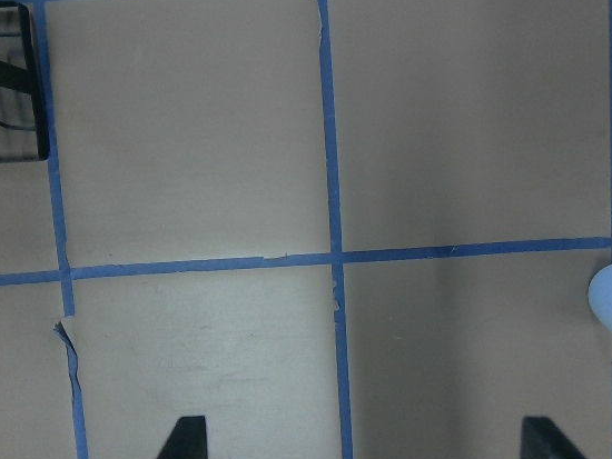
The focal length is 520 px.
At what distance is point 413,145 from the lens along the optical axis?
0.440 meters

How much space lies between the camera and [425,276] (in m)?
0.445

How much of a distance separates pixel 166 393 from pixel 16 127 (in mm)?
266

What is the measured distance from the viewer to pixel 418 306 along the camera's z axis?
44.7cm

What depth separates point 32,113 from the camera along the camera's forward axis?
44.8 cm

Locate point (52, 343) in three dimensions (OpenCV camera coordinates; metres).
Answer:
(-0.226, 0.103, 0.465)

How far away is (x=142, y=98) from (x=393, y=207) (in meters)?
0.234

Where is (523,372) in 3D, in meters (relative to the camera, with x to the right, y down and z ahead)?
(0.191, 0.126, 0.446)

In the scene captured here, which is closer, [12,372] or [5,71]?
[5,71]

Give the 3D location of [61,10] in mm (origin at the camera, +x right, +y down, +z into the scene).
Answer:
(-207, -186, 447)

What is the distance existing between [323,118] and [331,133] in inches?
0.58

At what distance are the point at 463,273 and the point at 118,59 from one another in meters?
0.348

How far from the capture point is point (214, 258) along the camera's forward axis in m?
0.454

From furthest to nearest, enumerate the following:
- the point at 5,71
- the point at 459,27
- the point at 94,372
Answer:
the point at 94,372 → the point at 459,27 → the point at 5,71

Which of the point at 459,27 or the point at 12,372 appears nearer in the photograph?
the point at 459,27

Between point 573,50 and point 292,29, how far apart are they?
236mm

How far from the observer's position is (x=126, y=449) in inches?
18.40

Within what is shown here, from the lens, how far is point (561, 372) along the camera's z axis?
0.444 meters

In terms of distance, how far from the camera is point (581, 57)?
1.405ft

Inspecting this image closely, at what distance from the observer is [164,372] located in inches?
18.17

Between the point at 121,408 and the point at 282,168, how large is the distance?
26.0 cm

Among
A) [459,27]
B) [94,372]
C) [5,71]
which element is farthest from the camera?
[94,372]
